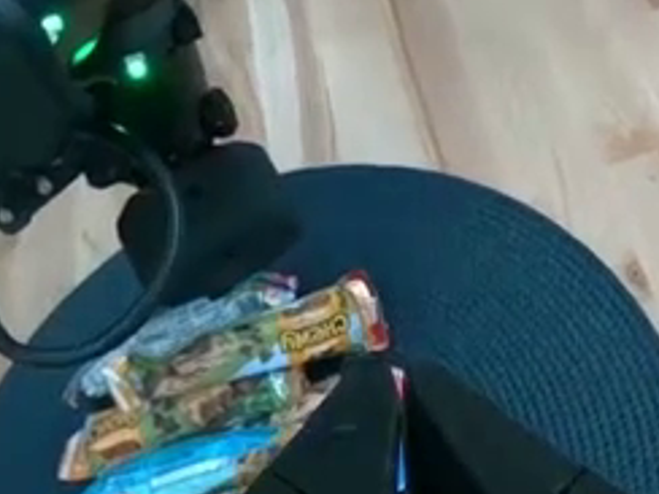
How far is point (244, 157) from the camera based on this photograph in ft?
1.139

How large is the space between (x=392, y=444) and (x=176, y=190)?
0.857 feet

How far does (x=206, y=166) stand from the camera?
0.342 m

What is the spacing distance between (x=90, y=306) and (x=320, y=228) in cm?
14.5

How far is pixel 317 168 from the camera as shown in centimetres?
52.2

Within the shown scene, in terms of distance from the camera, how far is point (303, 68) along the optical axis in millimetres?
580

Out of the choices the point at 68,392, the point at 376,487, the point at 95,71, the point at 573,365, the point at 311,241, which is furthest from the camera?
the point at 311,241

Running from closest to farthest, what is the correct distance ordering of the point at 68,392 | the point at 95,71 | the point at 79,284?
the point at 95,71
the point at 68,392
the point at 79,284

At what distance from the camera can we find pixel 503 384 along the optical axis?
413 millimetres

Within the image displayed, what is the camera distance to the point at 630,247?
43.4 centimetres

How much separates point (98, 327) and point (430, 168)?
211 mm

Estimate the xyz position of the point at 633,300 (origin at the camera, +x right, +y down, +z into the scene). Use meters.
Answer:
(0.143, 0.025, 0.415)

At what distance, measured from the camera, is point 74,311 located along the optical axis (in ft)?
1.709

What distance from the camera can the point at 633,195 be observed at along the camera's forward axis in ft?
1.473

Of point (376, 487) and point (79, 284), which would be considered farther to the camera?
point (79, 284)

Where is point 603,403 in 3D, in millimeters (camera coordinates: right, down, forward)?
(123, 70, 394)

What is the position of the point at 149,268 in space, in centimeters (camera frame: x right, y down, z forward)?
(-6.6, 0.8, 32.2)

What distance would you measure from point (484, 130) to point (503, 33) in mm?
76

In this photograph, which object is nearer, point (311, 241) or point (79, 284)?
point (311, 241)

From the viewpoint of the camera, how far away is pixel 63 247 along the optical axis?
22.12 inches

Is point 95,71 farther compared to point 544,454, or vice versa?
point 95,71

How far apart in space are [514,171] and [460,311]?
9.2 centimetres

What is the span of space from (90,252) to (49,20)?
12.15 inches
